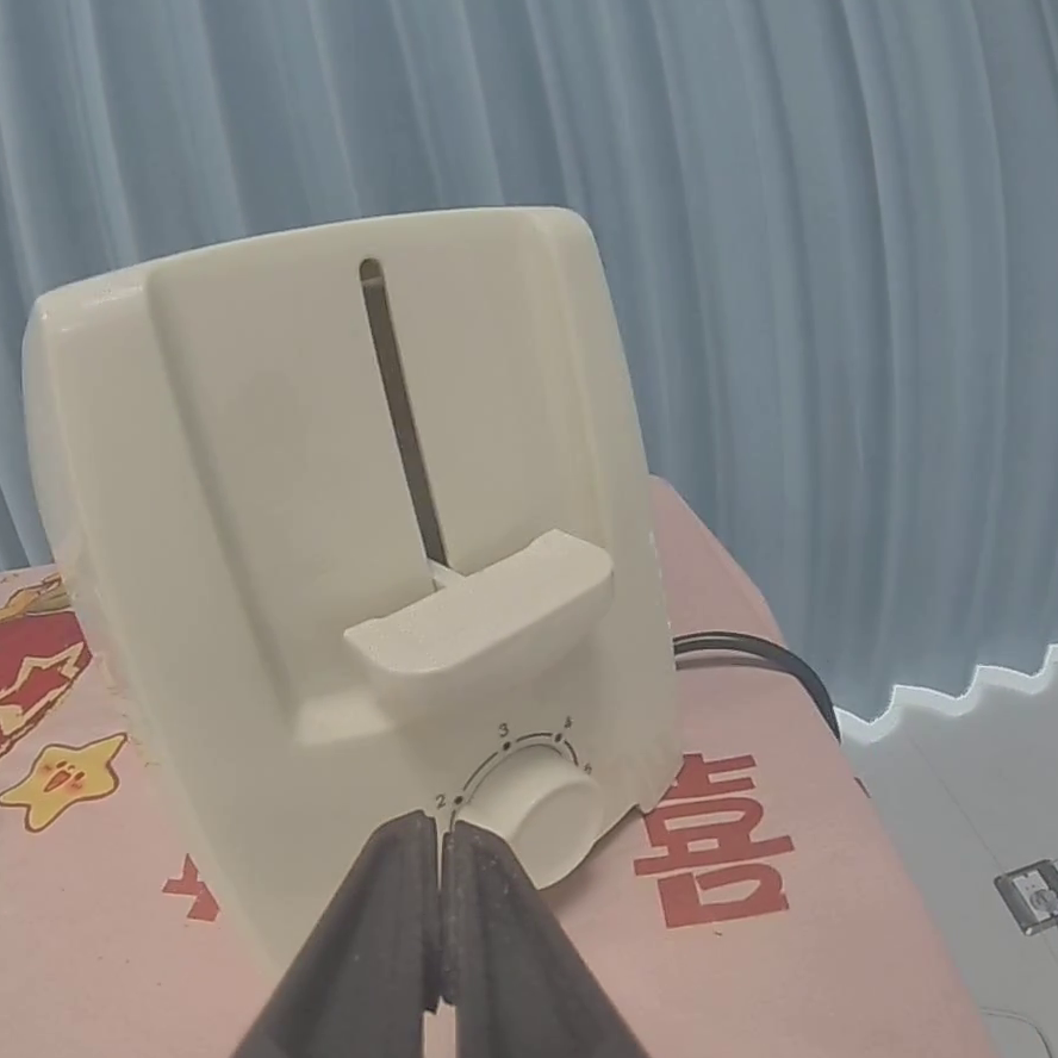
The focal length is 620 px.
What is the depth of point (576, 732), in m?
0.13
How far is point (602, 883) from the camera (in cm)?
14.7
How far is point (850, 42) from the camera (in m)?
0.69
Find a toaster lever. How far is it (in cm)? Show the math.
Pixel: (483, 609)
Edge pixels: (367, 680), (613, 570)
Span in the image = √((613 - 367)² + (680 - 570)²) = 269 px
True span ≈ 4.8 cm
Depth = focal length · true span / span in the image = 620 · 4.8 / 269 = 11.1 cm
